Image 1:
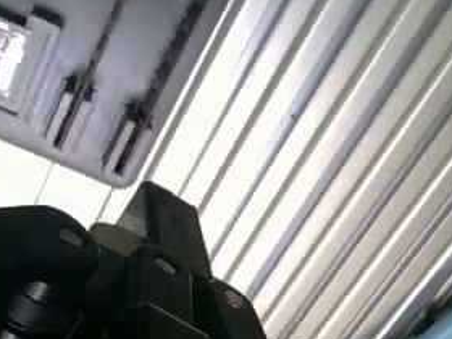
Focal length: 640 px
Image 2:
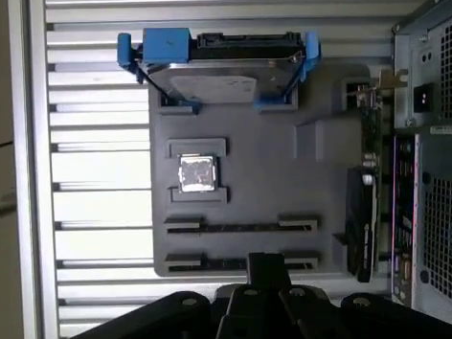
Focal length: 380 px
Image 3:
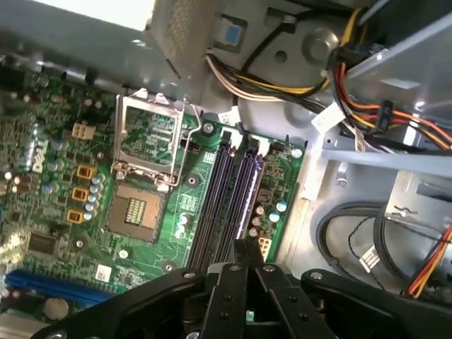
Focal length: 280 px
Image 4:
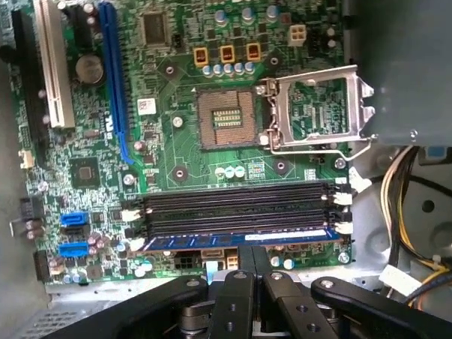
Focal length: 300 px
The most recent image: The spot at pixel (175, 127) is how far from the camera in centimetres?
22.0 cm
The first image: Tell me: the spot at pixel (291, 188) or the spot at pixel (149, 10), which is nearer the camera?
the spot at pixel (149, 10)
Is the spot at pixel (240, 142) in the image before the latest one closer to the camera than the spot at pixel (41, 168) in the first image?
yes
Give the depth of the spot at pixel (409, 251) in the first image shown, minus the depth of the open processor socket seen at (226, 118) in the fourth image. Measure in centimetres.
21.5 cm
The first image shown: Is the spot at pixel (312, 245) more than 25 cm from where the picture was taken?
yes
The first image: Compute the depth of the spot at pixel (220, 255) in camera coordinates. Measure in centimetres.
41.0 cm
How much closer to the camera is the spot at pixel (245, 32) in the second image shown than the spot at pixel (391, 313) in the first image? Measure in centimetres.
8.0 cm
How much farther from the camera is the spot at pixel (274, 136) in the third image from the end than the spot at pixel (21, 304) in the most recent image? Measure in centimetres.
14.8 cm
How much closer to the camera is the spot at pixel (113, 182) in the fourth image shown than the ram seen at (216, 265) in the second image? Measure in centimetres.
14.5 cm
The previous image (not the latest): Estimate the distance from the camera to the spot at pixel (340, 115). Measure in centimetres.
19.0 cm
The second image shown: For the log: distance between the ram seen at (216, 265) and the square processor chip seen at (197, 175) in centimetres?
9.0 cm
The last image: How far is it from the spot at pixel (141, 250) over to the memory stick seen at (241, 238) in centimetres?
6.9 cm
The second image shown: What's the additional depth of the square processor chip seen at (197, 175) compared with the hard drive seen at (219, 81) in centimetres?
9.7 cm
